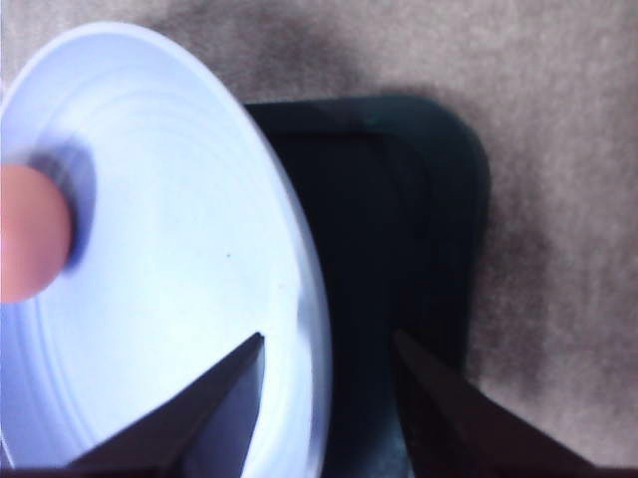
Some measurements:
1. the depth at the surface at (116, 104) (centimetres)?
About 15.9 cm
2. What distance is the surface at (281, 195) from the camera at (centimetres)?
About 10.9 cm
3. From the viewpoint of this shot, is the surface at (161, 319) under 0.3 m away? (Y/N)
Y
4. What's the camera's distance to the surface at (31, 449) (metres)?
About 0.204 m
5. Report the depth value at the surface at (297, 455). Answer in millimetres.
About 132 mm
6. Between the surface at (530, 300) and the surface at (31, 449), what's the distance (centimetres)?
About 22.1 cm
